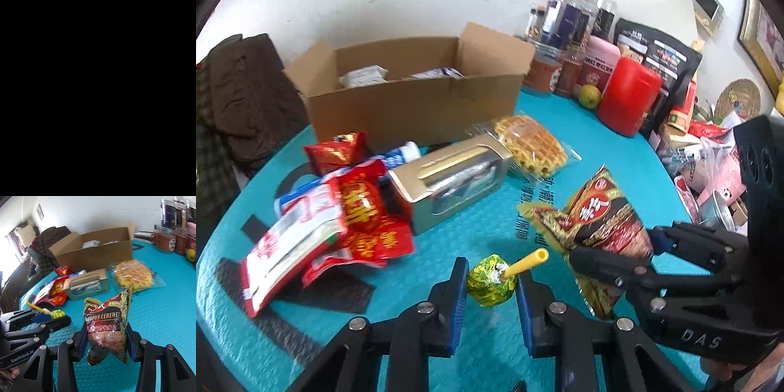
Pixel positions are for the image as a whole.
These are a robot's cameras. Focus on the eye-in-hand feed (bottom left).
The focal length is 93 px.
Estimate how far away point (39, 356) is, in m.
0.049
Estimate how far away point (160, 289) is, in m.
0.189
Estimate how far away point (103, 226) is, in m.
0.592
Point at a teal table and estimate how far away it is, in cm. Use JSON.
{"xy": [176, 310], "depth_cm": 14.8}
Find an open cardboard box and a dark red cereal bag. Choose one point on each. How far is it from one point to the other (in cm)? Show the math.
Open cardboard box: pixel (96, 253), depth: about 21.6 cm
Dark red cereal bag: pixel (107, 322), depth: about 8.8 cm
Difference in the image plane: about 14.2 cm
Depth difference = 21.6 - 8.8 = 12.8 cm
Total distance = sqrt(difference in the image plane^2 + depth difference^2) = sqrt(14.2^2 + 12.8^2) = 19.1 cm
